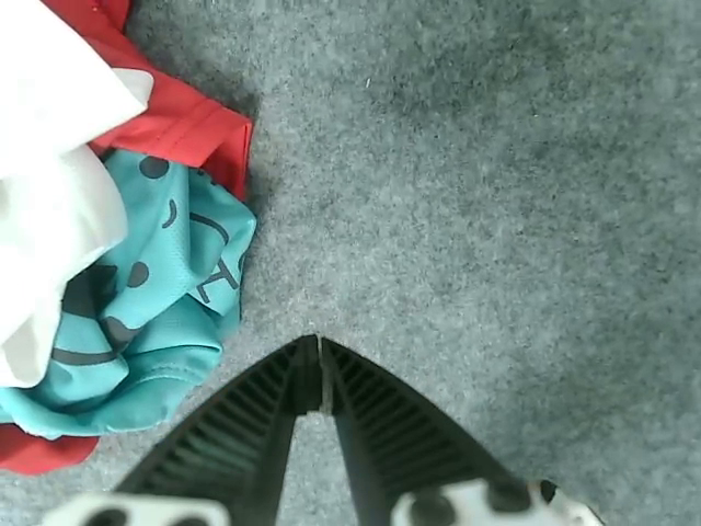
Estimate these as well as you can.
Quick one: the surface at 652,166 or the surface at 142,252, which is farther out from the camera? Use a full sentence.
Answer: Depth comparison of the surface at 142,252 and the surface at 652,166: the farther is the surface at 652,166.
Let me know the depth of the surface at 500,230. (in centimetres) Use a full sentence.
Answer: The depth at the surface at 500,230 is 21.4 cm.
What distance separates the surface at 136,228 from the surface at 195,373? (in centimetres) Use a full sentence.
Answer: Taking depth into account, the surface at 136,228 and the surface at 195,373 are 6.2 cm apart.
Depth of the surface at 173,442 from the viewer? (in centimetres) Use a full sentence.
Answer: Relative to the camera, the surface at 173,442 sits at a depth of 9.1 cm.
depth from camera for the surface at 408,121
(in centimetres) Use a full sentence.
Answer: The surface at 408,121 appears at a camera distance of 20.3 cm.
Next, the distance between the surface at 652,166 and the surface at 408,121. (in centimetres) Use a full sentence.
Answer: The segment joining the surface at 652,166 and the surface at 408,121 has a length of 10.2 cm.
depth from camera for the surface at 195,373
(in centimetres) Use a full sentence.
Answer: The depth of the surface at 195,373 is 19.9 cm.
